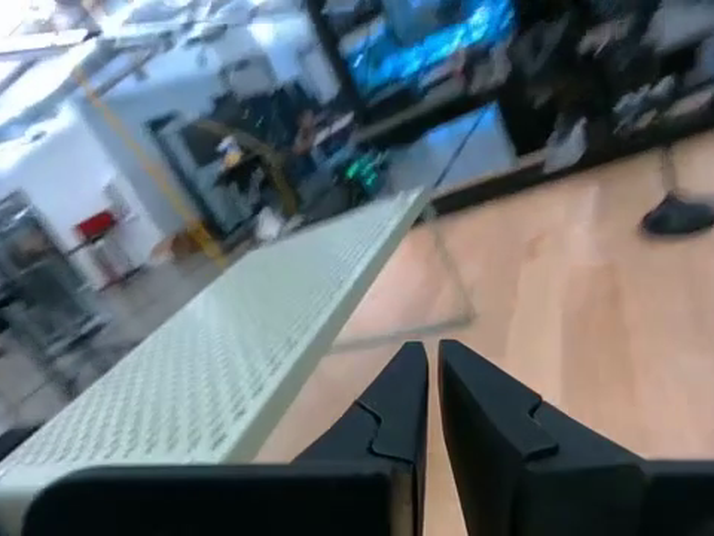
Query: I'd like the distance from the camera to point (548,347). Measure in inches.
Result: 14.9 in
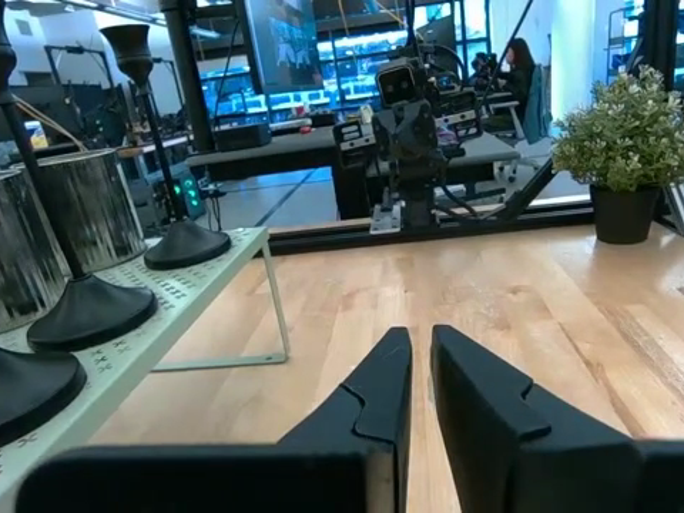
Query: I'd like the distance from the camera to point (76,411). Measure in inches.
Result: 7.8 in
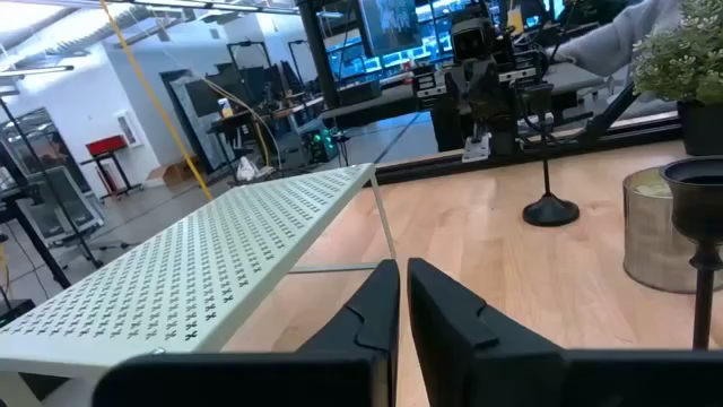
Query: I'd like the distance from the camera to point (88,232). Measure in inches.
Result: 128.2 in
